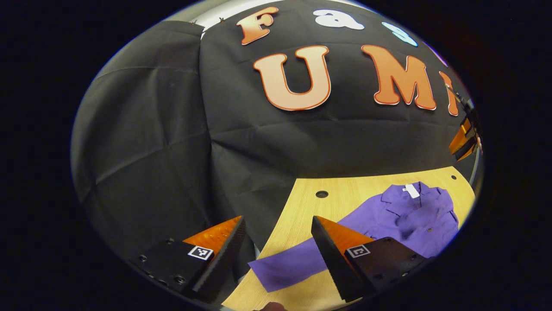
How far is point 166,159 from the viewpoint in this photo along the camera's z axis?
43.2 cm

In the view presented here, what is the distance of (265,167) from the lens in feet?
2.54

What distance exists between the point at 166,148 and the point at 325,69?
0.74 metres

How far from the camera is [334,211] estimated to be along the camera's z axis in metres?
0.44

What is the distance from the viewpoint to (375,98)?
39.9 centimetres

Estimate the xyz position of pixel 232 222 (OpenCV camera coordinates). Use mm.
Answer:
(-48, 79, 132)

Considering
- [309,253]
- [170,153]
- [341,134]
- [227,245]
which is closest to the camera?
[227,245]

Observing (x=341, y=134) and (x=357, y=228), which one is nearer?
(x=357, y=228)

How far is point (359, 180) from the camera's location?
59.8cm

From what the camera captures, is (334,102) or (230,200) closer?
(334,102)

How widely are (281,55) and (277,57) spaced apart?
21 millimetres

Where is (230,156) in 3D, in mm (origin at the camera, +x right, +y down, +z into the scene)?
(-255, -15, 749)

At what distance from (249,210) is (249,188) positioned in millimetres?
169

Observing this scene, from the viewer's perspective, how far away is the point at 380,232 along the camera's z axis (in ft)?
0.89

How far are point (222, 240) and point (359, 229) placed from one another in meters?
0.43

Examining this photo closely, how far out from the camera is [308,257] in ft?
0.89

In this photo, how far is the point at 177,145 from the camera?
0.49 metres
